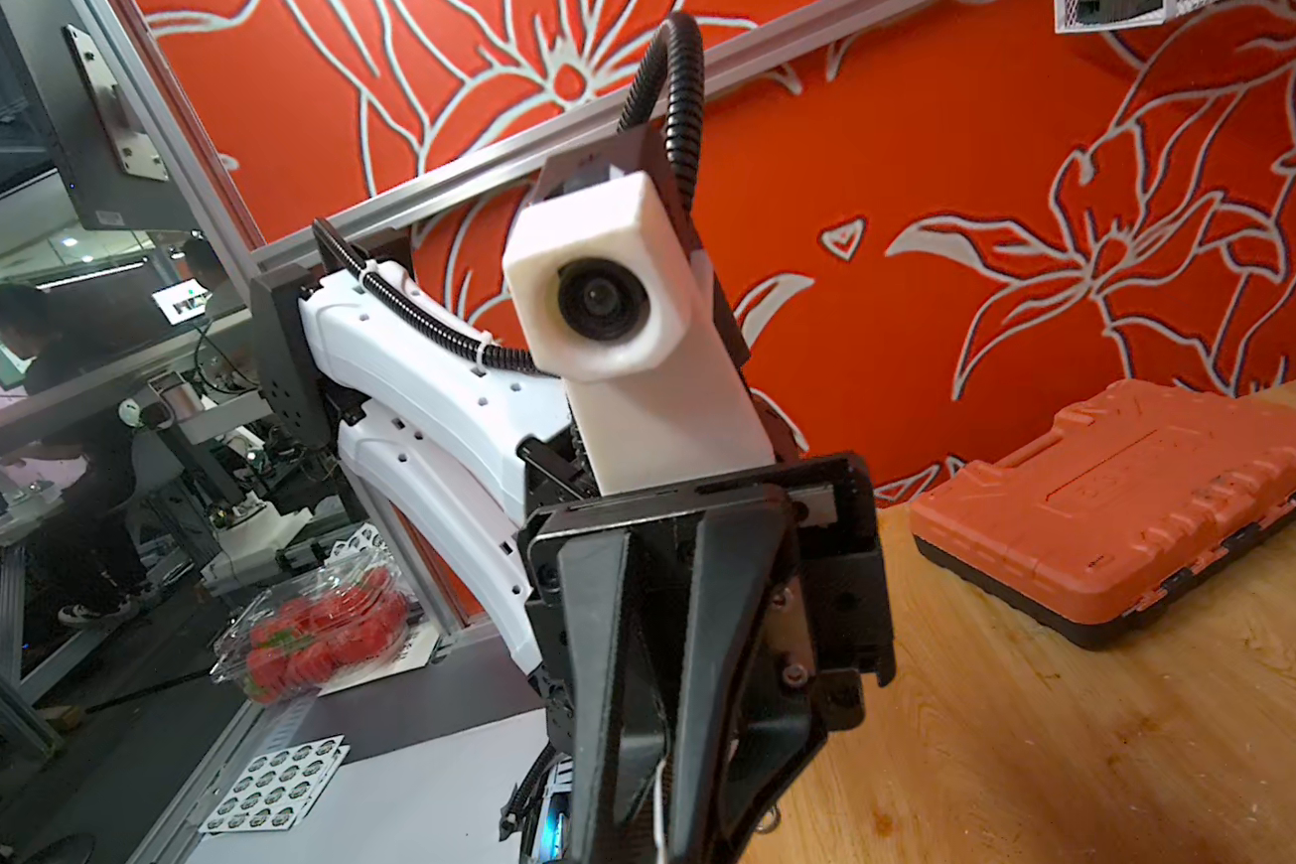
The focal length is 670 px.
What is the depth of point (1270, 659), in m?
0.426
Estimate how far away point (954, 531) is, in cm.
55.8
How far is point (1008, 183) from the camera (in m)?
0.630
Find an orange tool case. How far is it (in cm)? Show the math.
Pixel: (1163, 474)
Edges: (982, 586), (1291, 408)
Size in the image = √((1291 - 982)² + (586 - 408)²) = 357 px
Physical size ≈ 27.4 cm
Distance from the camera = focal length × physical size / size in the image = 670 × 27.4 / 357 = 51.4 cm
